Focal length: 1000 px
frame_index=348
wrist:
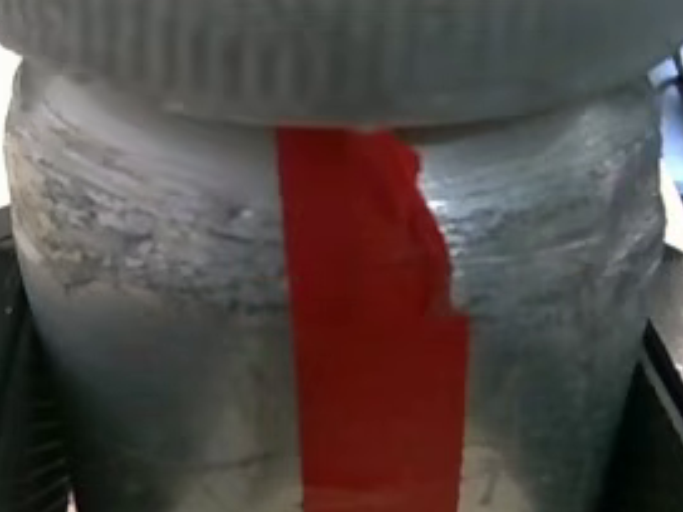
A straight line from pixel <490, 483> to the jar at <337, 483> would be 1.0 cm long.
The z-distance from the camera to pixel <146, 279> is 6.0 cm.
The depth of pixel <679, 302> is 7.5 cm.
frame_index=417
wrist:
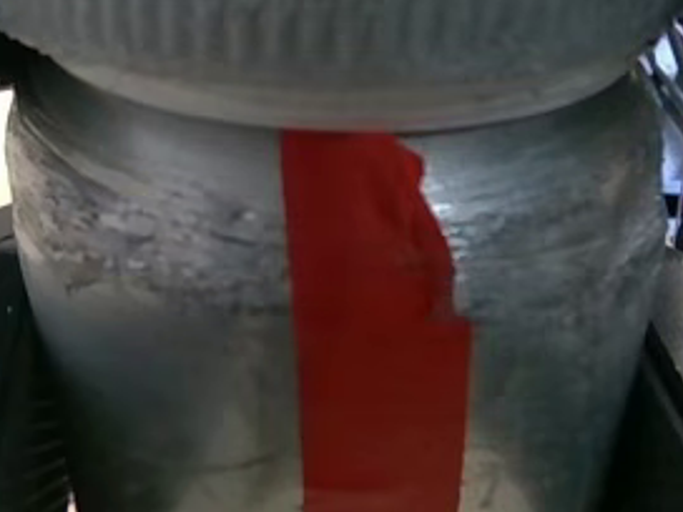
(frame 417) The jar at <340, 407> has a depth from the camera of 6.2 cm.
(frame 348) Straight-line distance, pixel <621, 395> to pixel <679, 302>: 0.9 cm.
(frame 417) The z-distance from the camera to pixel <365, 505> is 6.6 cm.
